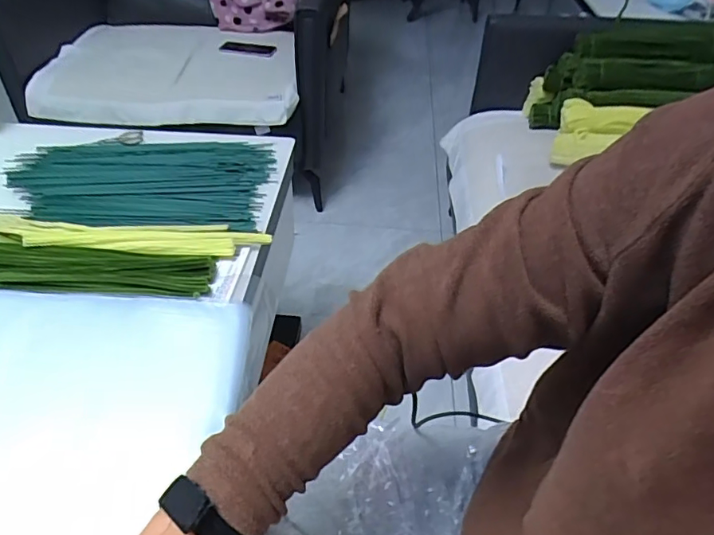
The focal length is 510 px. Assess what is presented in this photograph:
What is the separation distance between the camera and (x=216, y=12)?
6.045 ft

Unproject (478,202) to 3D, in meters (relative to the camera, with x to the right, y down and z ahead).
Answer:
(0.272, -0.146, 1.180)

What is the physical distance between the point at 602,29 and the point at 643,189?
1.188 metres

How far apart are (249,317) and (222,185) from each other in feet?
0.895

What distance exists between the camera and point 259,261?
65.5 cm

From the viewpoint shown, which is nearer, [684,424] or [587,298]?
[684,424]

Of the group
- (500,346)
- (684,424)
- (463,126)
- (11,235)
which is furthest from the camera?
(463,126)

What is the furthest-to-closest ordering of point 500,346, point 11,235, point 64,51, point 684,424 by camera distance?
point 64,51 → point 11,235 → point 500,346 → point 684,424

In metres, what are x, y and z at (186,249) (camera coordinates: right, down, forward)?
(-0.214, -0.023, 0.634)

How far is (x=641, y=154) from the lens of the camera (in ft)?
0.879

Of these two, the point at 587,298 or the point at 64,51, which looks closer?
the point at 587,298

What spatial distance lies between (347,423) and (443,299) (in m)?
0.104

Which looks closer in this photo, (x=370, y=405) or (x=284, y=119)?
(x=370, y=405)

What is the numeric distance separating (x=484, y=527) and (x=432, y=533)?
2.86 inches

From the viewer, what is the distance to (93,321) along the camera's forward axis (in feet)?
1.810

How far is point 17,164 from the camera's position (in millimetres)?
786

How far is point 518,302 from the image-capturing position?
303 millimetres

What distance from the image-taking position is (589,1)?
1.663m

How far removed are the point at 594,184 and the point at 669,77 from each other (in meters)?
1.155

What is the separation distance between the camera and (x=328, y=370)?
1.096 ft

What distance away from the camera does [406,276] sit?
0.343 metres

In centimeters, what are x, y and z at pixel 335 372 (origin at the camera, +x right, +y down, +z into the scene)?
(-1.4, 6.9, 33.4)

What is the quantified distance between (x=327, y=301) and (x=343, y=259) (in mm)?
176
